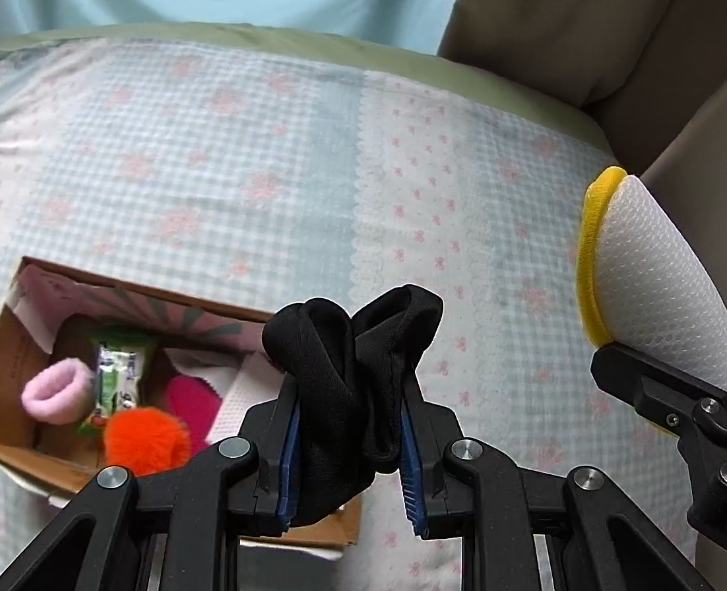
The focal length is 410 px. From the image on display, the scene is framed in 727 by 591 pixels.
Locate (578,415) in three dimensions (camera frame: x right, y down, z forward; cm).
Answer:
(25.9, 14.9, 42.8)

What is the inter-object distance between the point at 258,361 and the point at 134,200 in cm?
25.4

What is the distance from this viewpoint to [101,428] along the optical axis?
0.288 m

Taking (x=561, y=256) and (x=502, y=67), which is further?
(x=502, y=67)

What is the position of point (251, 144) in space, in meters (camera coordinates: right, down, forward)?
(-0.144, -0.195, 0.486)

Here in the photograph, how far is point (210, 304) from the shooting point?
11.69 inches

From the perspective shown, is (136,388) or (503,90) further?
(503,90)

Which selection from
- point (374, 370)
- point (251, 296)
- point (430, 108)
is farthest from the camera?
point (430, 108)

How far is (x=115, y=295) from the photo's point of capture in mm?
295

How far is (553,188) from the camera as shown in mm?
574

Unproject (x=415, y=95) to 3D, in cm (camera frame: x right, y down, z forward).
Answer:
(8.5, -31.4, 58.2)

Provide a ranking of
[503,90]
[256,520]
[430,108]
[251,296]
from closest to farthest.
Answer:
1. [256,520]
2. [251,296]
3. [430,108]
4. [503,90]

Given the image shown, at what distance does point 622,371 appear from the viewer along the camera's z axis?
118 mm

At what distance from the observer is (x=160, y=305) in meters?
0.303

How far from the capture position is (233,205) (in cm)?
44.1

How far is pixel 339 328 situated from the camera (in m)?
0.103

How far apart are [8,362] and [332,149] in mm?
451

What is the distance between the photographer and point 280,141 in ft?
1.629

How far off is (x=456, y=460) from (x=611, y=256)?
0.272 feet

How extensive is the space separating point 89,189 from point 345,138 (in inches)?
13.59

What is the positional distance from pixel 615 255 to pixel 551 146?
1.999 feet

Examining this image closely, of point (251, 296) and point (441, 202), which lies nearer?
point (251, 296)

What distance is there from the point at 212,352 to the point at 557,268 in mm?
443
